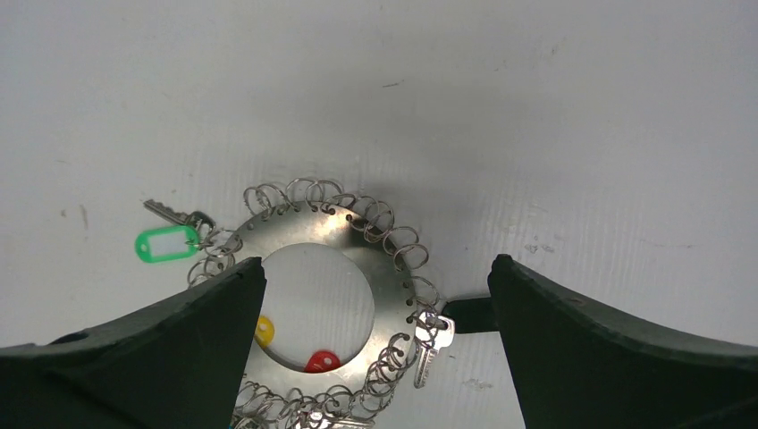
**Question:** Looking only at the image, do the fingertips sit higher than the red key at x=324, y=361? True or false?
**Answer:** True.

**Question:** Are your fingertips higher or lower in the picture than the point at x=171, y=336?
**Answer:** The fingertips are higher in the picture.

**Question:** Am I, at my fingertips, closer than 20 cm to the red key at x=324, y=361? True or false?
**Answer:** true

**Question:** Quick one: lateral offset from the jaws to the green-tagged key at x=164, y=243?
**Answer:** Roughly 14.4 cm left.

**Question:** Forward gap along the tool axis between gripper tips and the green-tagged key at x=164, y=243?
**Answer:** Approximately 7.1 cm.

